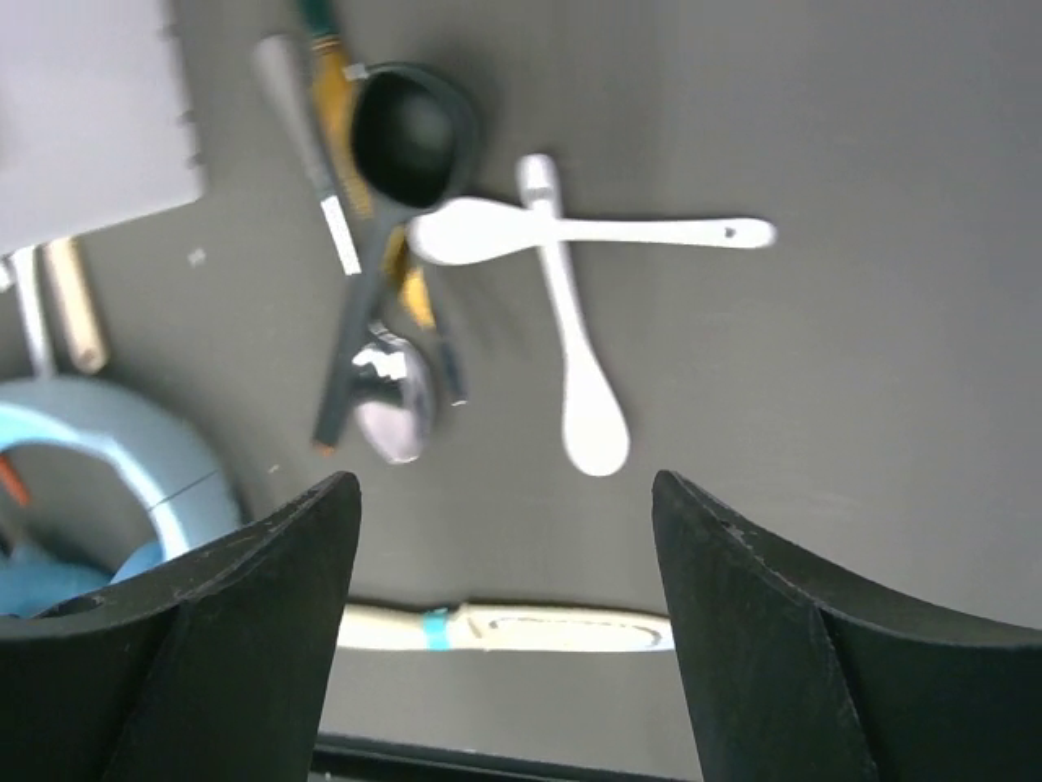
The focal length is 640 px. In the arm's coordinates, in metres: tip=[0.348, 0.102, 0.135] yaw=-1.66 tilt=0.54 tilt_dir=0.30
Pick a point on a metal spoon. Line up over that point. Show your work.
Metal spoon: at (393, 383)
Going straight down, the gripper lands at: (571, 344)
Offset right in the image ≈ -0.074 m
Offset up in the image ≈ -0.022 m
Image right, in the arm's axes = (cos(yaw), sin(yaw)) = (cos(-1.66), sin(-1.66)) = (-0.089, -0.996)
Image up, in the arm's axes = (-sin(yaw), cos(yaw)) = (0.996, -0.089)
Move = offset right * image right + offset up * image up = -0.074 * (-0.089, -0.996) + (-0.022) * (0.996, -0.089) = (-0.015, 0.076) m
Goal = tip + move = (0.348, 0.102) + (-0.015, 0.076) = (0.333, 0.178) m
Distance to move = sqrt((-0.015)^2 + 0.076^2) = 0.077 m
Lined up before moving (within 0.02 m)? 0.077 >= 0.02, so no
